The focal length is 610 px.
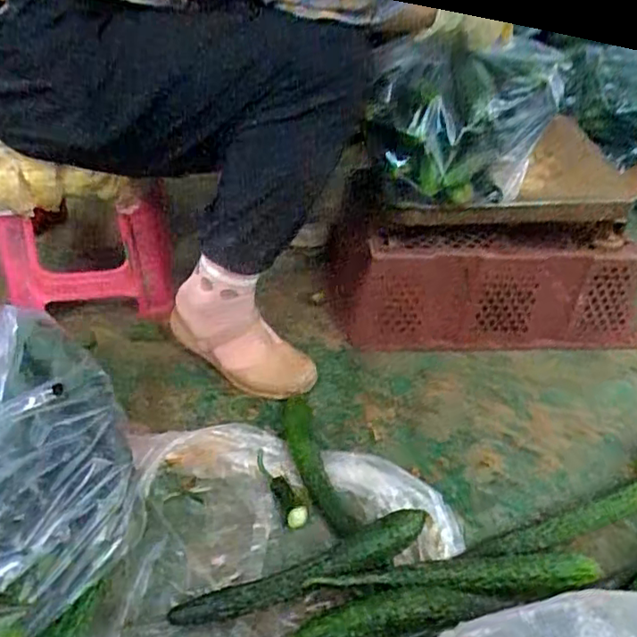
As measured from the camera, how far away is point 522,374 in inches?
34.79

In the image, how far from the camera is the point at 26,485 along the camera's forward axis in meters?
0.514

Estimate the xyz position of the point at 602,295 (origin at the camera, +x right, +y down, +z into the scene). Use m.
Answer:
(0.427, -0.034, 0.913)

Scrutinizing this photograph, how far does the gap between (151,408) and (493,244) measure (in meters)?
0.532

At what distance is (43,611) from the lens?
0.550 m

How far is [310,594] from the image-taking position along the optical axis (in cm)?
60.5

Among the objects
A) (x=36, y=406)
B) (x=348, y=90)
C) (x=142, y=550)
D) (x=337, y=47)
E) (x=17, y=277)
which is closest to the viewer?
(x=36, y=406)

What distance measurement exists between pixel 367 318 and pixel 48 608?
571 millimetres

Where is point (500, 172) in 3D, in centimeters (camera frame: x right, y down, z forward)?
(23.4, -18.8, 78.2)

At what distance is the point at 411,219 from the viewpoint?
85.6 cm

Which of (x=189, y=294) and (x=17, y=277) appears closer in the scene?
(x=189, y=294)

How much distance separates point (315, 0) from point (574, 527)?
647 mm

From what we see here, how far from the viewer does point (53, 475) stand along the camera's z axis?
53.4 cm

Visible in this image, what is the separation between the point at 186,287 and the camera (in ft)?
2.761

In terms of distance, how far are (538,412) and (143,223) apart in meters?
0.634

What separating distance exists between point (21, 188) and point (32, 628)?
529mm

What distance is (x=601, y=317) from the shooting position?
927 mm

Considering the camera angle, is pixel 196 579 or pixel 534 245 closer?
pixel 196 579

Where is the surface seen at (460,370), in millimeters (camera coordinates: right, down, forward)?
(209, 77, 892)

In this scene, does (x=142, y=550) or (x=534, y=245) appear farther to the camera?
(x=534, y=245)

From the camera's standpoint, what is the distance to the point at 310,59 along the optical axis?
694mm

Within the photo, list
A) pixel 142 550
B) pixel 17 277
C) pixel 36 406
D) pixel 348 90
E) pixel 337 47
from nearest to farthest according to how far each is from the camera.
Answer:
pixel 36 406 < pixel 142 550 < pixel 337 47 < pixel 348 90 < pixel 17 277

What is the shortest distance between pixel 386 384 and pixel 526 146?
363mm
